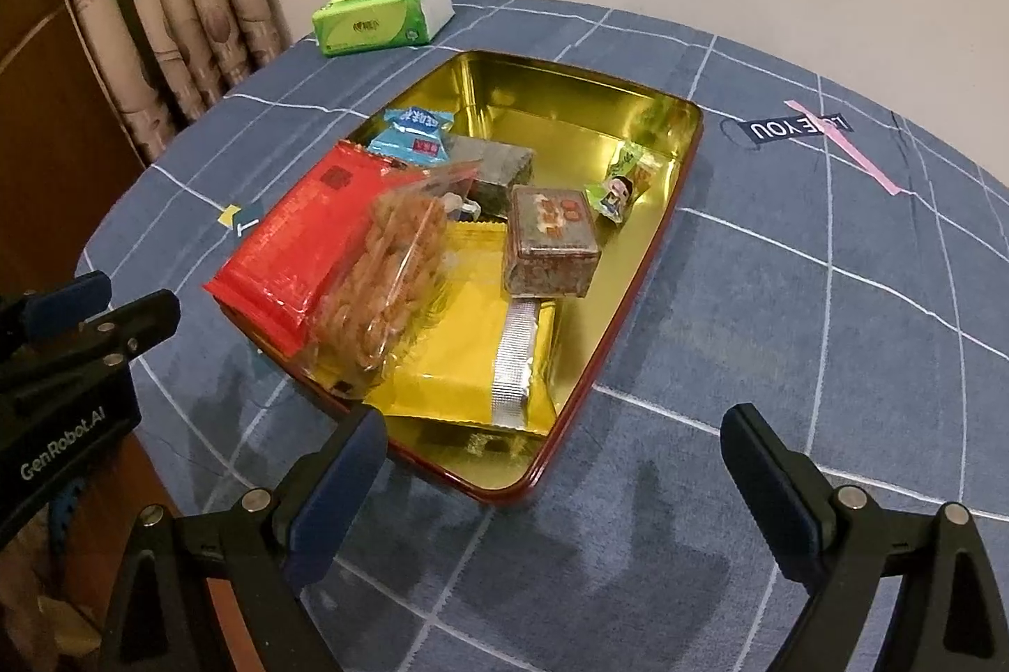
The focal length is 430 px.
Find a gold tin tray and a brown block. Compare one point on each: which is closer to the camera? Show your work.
Gold tin tray: at (556, 93), depth ≈ 27.2 cm
Brown block: at (553, 240), depth ≈ 15.2 cm
Compare the depths: 15.2 < 27.2
Closer to the camera: brown block
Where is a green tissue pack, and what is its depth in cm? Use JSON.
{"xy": [382, 17], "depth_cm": 34.6}
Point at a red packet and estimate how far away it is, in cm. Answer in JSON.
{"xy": [298, 247], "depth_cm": 16.4}
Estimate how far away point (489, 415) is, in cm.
14.3
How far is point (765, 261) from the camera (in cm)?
22.7
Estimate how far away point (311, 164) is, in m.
0.27
